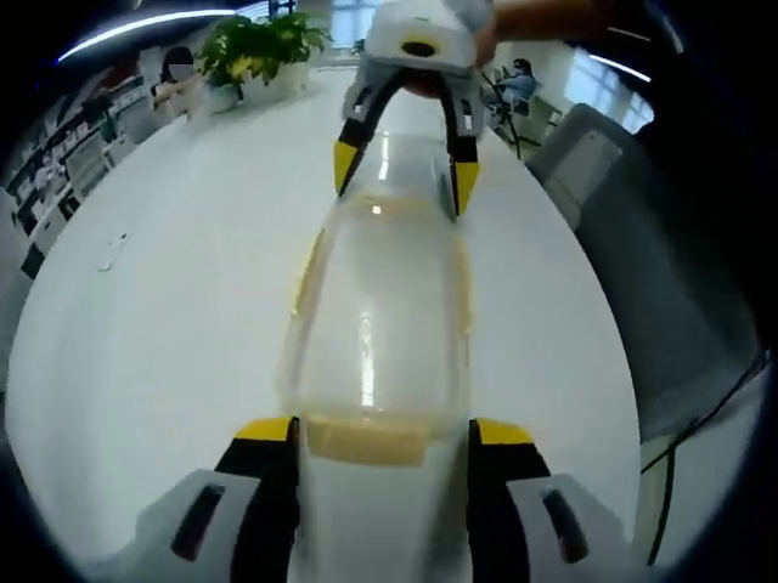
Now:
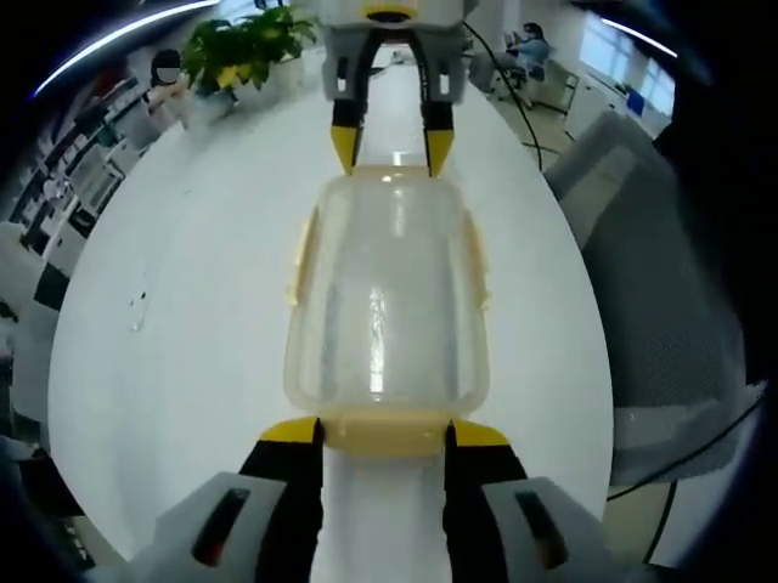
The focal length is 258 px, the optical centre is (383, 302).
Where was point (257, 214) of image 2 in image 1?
[253, 168]
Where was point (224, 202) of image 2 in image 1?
[222, 163]
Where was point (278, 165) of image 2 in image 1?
[278, 138]
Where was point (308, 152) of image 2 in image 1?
[307, 131]
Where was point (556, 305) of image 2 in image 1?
[549, 249]
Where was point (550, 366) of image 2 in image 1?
[555, 298]
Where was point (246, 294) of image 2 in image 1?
[231, 223]
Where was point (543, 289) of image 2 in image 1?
[535, 236]
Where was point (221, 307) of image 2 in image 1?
[202, 236]
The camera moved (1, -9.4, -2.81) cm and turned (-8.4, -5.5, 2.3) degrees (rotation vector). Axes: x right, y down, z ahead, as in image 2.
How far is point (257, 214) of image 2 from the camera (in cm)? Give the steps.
In image 1: (253, 168)
Lens distortion: too large to triangulate
Depth ≈ 28.7 cm
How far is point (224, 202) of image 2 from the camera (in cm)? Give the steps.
In image 1: (222, 163)
Lens distortion: too large to triangulate
Depth ≈ 30.7 cm
